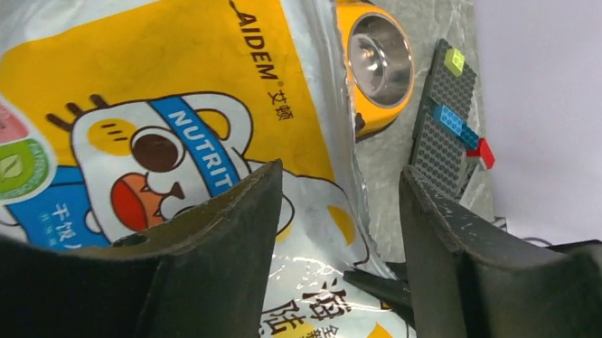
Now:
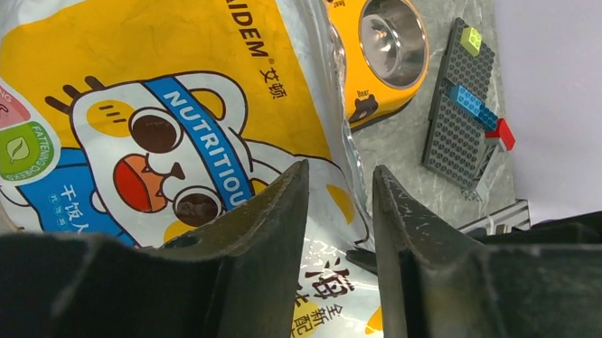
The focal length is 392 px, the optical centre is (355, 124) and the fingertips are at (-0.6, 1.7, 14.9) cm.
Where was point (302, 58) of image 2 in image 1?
[311, 82]
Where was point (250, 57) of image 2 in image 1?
[260, 79]
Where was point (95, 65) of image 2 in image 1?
[101, 83]
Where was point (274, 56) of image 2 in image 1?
[283, 79]
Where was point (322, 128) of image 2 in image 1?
[327, 150]
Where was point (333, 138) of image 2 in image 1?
[339, 160]
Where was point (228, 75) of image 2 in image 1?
[236, 96]
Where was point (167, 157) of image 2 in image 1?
[167, 177]
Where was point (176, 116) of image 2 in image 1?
[180, 135]
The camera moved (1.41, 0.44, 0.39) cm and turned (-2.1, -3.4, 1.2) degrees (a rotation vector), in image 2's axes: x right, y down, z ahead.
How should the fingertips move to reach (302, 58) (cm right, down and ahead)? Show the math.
Match in image 1: (311, 82)
Lens distortion: small
Corrected for the turn = (311, 82) rotated by (2.1, 3.4, -1.2) degrees = (333, 68)
Parallax in x = 333 - 302 = 31 px
Pixels from centre = 333 - 355 = -22 px
Depth = (focal length * move right - pixels from centre * move ahead) / parallax = (392 * 1.41 - (-22) * 0.39) / 31 = (552.72 - (-8.58)) / 31 = 561.3 / 31 = 18.1 cm
Right of the camera = (x - centre x) * depth / focal length = (302 - 355) * 18.1 / 392 = -2.4 cm
Down from the camera = (y - centre y) * depth / focal length = (58 - 124) * 18.1 / 392 = -3.0 cm
Offset = (right, down, depth) - fingertips = (-2.4, -3.0, 18.1) - (-0.6, 1.7, 14.9) = (-1.8, -4.7, 3.2) cm
Between the fingers? no
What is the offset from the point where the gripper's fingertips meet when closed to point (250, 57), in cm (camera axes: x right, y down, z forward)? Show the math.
Match in image 1: (260, 79)
Lens distortion: small
Corrected for the turn = (260, 79) rotated by (2.1, 3.4, -1.2) degrees = (283, 67)
Parallax in x = 283 - 250 = 33 px
Pixels from centre = 283 - 355 = -72 px
Depth = (focal length * move right - pixels from centre * move ahead) / parallax = (392 * 1.41 - (-72) * 0.39) / 33 = (552.72 - (-28.08)) / 33 = 580.8 / 33 = 17.6 cm
Right of the camera = (x - centre x) * depth / focal length = (250 - 355) * 17.6 / 392 = -4.7 cm
Down from the camera = (y - centre y) * depth / focal length = (57 - 124) * 17.6 / 392 = -3.0 cm
Offset = (right, down, depth) - fingertips = (-4.7, -3.0, 17.6) - (-0.6, 1.7, 14.9) = (-4.1, -4.7, 2.7) cm
Between the fingers? no
